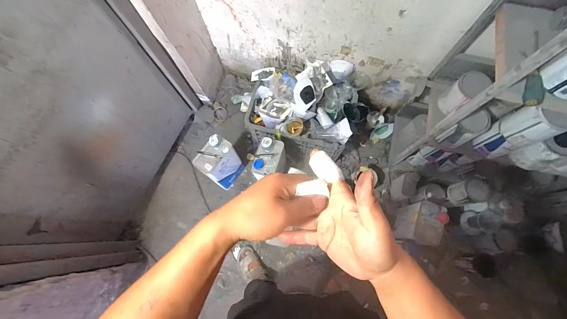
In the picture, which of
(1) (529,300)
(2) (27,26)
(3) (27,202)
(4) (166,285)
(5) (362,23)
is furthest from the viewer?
(1) (529,300)

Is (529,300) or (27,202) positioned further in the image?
(529,300)

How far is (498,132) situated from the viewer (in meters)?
0.82

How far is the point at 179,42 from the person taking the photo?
104.8 centimetres

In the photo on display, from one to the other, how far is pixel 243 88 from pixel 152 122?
58.8 centimetres

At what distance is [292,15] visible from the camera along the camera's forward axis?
1.00 meters

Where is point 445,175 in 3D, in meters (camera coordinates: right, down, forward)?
(0.795, 0.077, 1.220)

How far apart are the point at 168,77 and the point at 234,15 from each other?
1.339 ft

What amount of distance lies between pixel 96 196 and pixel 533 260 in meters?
2.00

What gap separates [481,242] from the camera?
1.19 m

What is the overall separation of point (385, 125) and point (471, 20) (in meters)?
0.66

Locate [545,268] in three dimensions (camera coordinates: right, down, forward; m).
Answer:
(1.255, 0.521, 1.195)

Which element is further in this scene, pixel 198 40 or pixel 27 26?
pixel 198 40

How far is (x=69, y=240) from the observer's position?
96.2 centimetres

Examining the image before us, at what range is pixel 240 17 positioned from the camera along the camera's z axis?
42.92 inches

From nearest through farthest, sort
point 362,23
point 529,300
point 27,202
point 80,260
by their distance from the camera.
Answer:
point 27,202 → point 362,23 → point 80,260 → point 529,300

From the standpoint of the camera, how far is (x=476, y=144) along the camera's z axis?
2.979ft

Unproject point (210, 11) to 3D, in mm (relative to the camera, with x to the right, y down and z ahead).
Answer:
(-328, -662, 1115)

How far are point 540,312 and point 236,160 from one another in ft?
5.19

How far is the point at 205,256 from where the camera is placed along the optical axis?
0.851ft

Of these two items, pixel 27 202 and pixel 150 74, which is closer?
pixel 27 202

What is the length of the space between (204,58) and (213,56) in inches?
3.53

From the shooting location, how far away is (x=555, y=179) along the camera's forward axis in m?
1.11
